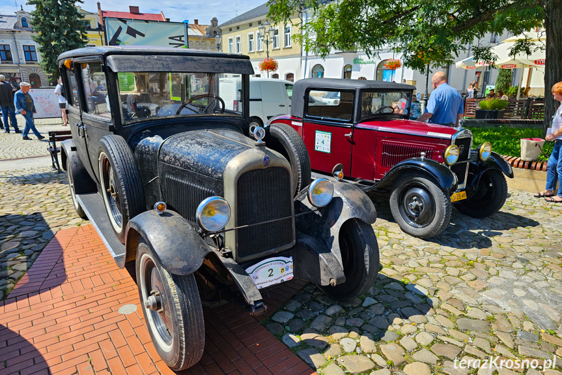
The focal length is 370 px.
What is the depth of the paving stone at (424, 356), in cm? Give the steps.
Opposite edges: (412, 354), (436, 361)
Actual size ≈ 17.8 cm
Size in pixels = √((436 − 412)² + (361 − 354)²) = 25 px
Depth = focal length × actual size / size in pixels = 370 × 17.8 / 25 = 263.4 cm
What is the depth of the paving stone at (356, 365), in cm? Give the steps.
Opposite edges: (338, 362), (373, 362)
Actual size ≈ 24.0 cm
Size in pixels = 373 − 338 = 35 px
Depth = focal length × actual size / size in pixels = 370 × 24.0 / 35 = 253.7 cm
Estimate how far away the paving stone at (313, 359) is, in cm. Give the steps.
Opposite edges: (304, 349), (321, 366)
Actual size ≈ 17.5 cm
Size in pixels = √((321 − 304)² + (366 − 349)²) = 24 px
Depth = focal length × actual size / size in pixels = 370 × 17.5 / 24 = 269.8 cm
